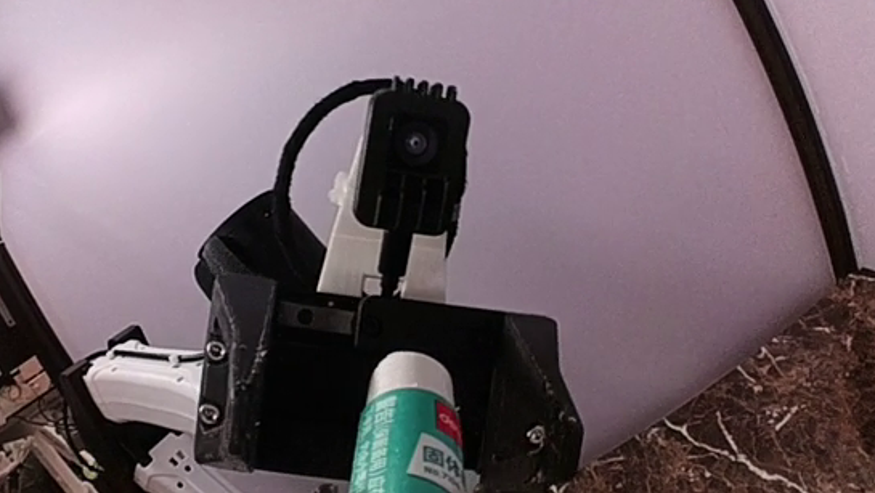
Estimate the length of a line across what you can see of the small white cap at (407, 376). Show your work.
Actual span ~ 1.9 cm
Endpoints: (372, 375), (450, 378)
Span in the image = sqrt((450 - 372)**2 + (378 - 375)**2) = 78 px
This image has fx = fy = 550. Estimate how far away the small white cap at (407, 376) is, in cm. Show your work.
Depth = focal length * actual span / span in the image = 550 * 1.9 / 78 = 13.4 cm
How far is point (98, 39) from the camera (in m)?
0.568
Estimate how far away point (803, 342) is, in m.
0.548
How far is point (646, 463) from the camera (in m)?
0.550
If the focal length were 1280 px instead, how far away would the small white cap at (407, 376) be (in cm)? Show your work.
Depth = focal length * actual span / span in the image = 1280 * 1.9 / 78 = 31.2 cm
